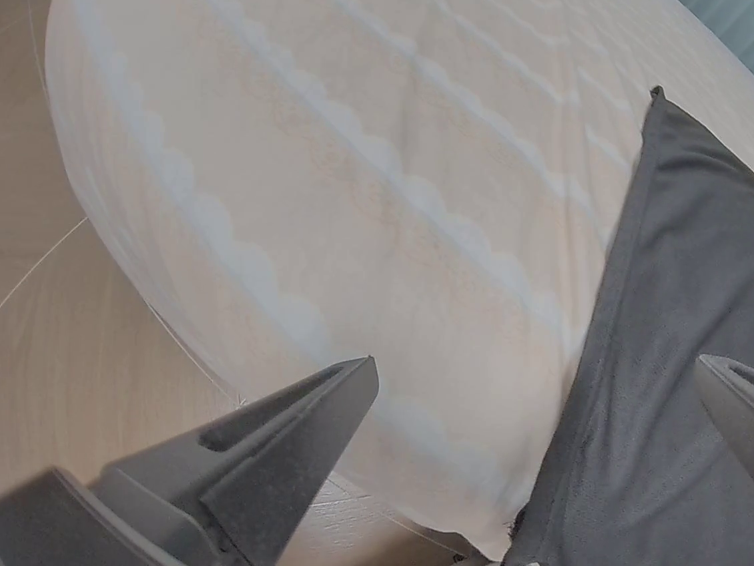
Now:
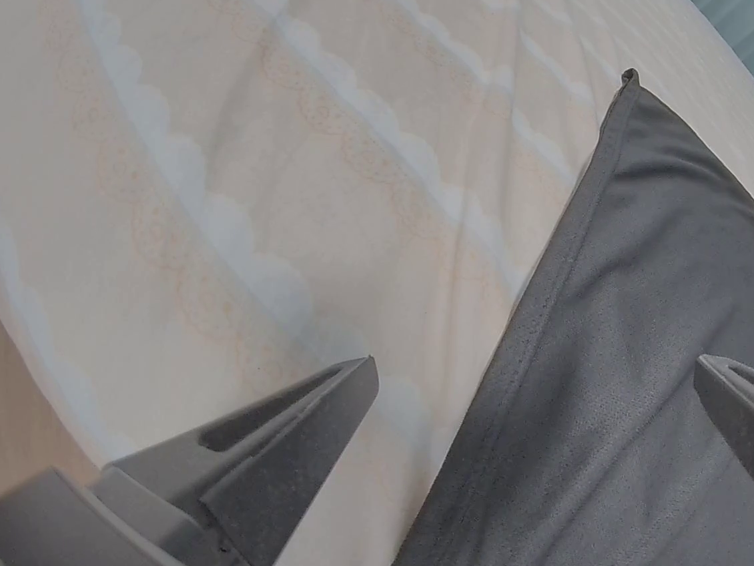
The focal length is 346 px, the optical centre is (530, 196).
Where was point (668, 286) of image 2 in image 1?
[707, 247]
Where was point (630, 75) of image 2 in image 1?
[657, 91]
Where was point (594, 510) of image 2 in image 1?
[679, 398]
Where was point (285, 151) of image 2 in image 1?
[450, 149]
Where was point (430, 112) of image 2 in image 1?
[532, 124]
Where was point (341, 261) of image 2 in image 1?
[502, 219]
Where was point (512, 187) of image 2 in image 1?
[592, 175]
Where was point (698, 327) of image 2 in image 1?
[732, 279]
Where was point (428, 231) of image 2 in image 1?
[548, 202]
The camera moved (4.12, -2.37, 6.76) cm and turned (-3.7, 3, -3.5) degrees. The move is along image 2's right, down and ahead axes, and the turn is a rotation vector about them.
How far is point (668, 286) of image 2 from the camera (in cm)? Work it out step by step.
Same point in image 1: (707, 247)
Lens distortion: too large to triangulate
Estimated depth ≈ 20.2 cm
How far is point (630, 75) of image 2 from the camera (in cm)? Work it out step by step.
Same point in image 1: (657, 91)
Lens distortion: too large to triangulate
Estimated depth ≈ 31.1 cm
